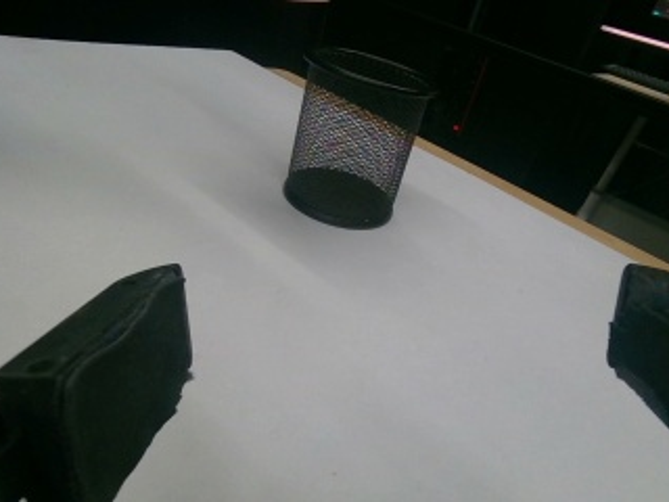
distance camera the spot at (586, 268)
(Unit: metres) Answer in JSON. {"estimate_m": 0.350}
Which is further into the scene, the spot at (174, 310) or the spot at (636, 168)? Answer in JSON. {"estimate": "spot at (636, 168)"}
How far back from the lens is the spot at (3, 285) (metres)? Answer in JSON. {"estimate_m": 0.200}
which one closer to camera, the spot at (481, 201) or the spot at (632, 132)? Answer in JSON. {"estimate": "spot at (481, 201)"}
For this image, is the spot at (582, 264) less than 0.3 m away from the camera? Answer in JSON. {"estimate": false}
